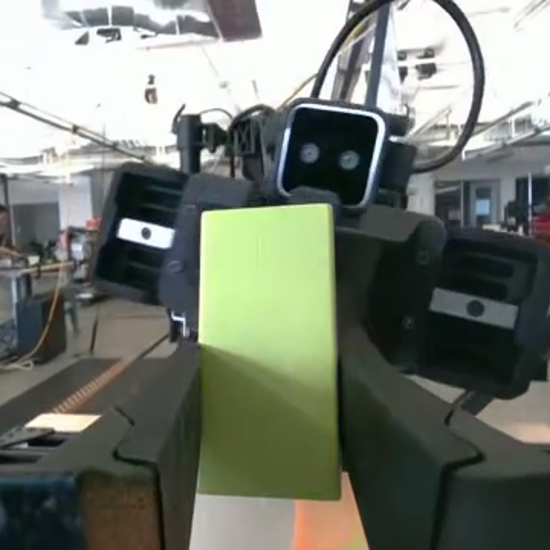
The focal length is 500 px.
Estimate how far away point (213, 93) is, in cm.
514.1
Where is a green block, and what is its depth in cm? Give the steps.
Position in the image: (269, 451)
Opposite edges: (269, 208), (269, 497)
Span in the image = 497 - 208 = 289 px
True span: about 5.9 cm
Distance = focal length * true span / span in the image = 500 * 5.9 / 289 = 10.2 cm
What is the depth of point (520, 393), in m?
0.176
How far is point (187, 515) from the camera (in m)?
0.083
